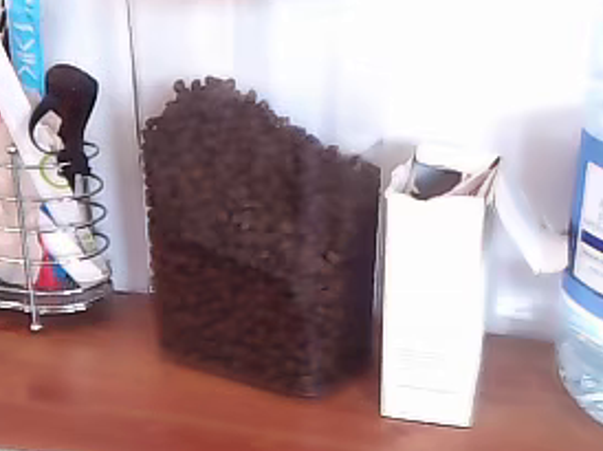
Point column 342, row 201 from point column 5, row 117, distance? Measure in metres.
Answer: I'd say 0.241 metres.
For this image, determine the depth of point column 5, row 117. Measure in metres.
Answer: Around 0.673 metres.
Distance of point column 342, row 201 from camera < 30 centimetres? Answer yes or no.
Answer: No.
